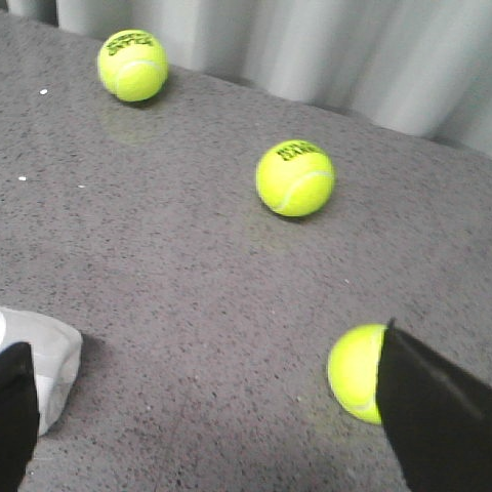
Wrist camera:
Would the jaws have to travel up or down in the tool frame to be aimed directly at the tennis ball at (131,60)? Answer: Up.
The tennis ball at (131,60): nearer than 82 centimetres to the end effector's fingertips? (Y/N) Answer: Y.
